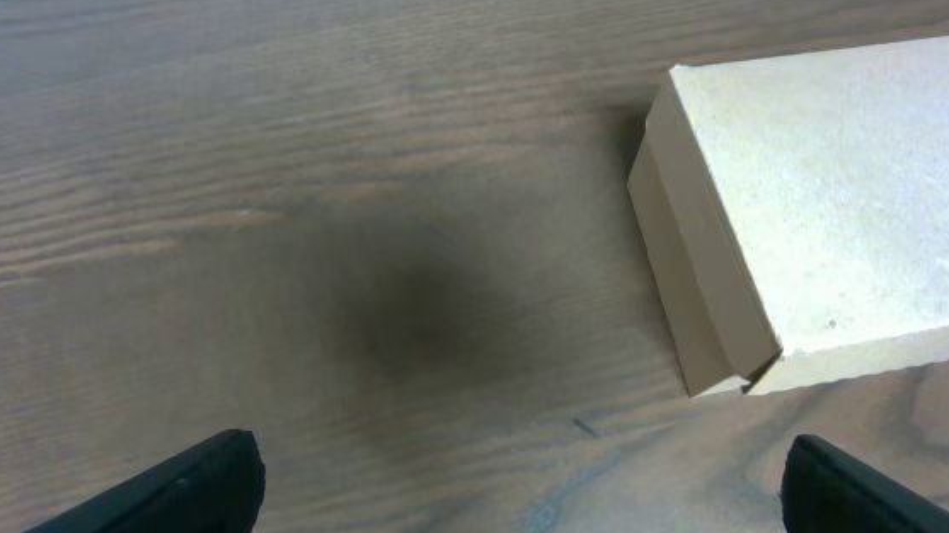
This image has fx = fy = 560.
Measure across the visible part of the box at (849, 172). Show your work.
Physical span ≈ 14.9 cm
Edges: (835, 51), (874, 372)
Span in the image = √((874 - 835)² + (372 - 51)²) = 323 px
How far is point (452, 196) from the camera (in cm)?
33.6
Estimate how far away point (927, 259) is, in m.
0.210
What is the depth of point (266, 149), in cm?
34.8
